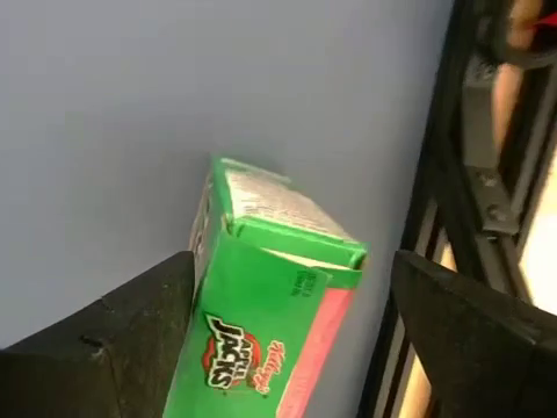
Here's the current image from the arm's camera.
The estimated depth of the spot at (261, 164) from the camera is 20.9 centimeters.
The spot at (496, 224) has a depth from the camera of 16.1 centimeters.
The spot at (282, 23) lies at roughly 18.8 centimeters from the camera.
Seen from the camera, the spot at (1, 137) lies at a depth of 18.8 centimeters.
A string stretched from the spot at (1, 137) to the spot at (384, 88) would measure 20.3 centimeters.
